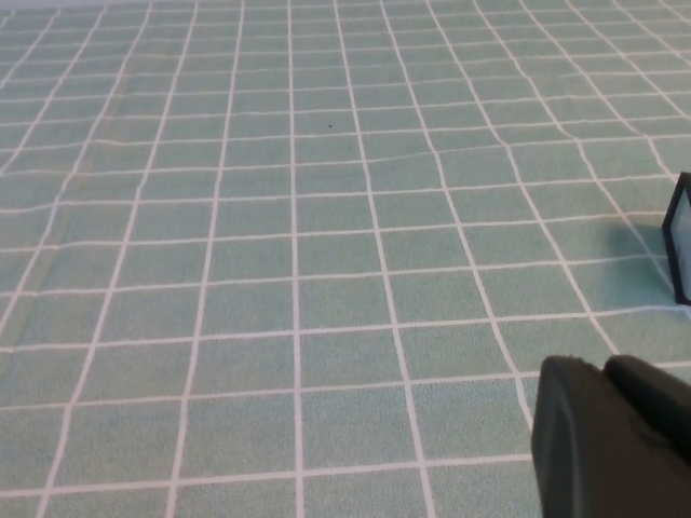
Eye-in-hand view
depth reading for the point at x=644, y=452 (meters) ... 0.08
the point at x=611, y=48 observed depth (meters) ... 0.60
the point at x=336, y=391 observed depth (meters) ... 0.29
